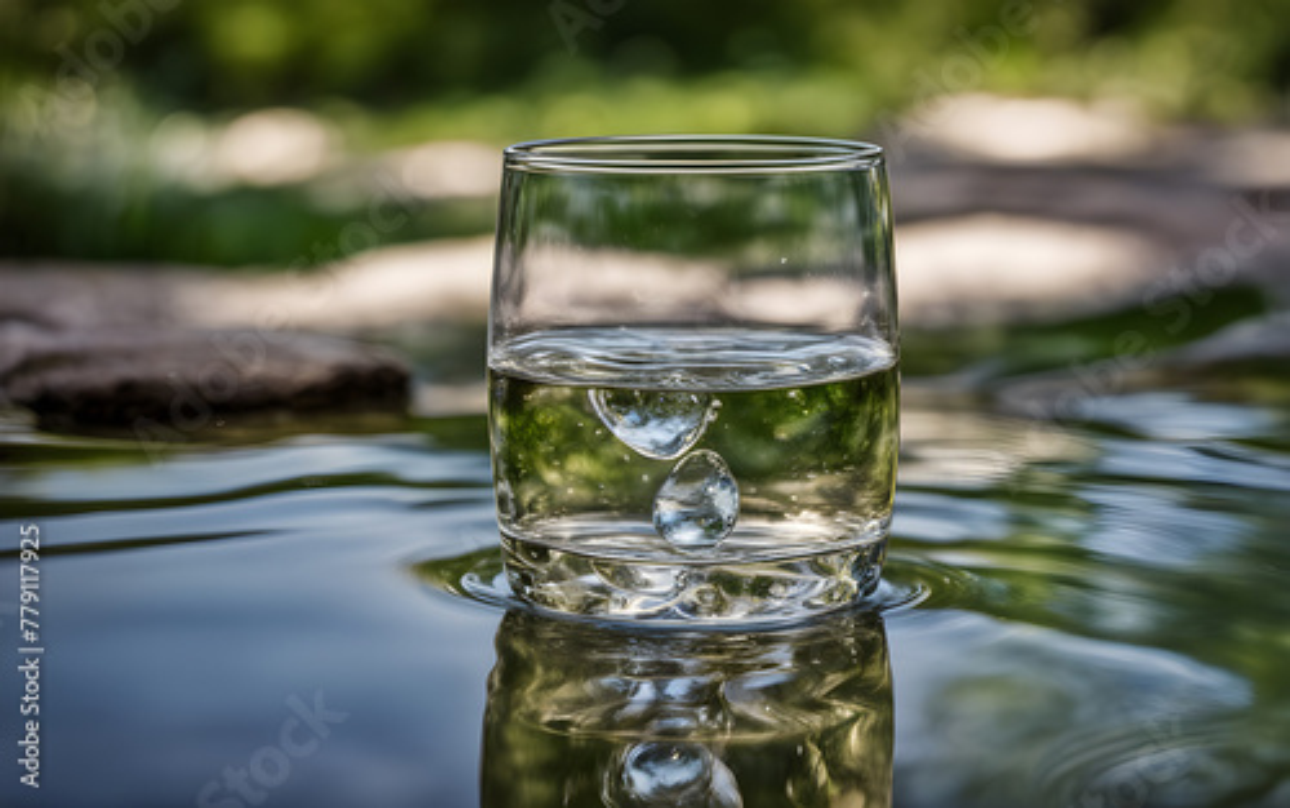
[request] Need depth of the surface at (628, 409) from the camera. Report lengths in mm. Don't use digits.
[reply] five hundred four millimetres
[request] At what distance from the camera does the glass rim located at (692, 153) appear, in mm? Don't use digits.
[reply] five hundred fifty-six millimetres
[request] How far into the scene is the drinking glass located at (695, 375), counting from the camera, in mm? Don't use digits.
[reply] five hundred twelve millimetres
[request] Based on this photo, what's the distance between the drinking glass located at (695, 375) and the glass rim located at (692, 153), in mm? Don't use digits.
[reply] sixty-four millimetres
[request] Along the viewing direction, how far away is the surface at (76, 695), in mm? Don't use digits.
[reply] four hundred seventy-one millimetres
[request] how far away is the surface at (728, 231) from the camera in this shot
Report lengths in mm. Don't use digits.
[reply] five hundred nine millimetres
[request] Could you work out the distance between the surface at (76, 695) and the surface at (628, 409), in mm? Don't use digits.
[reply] one hundred fourteen millimetres
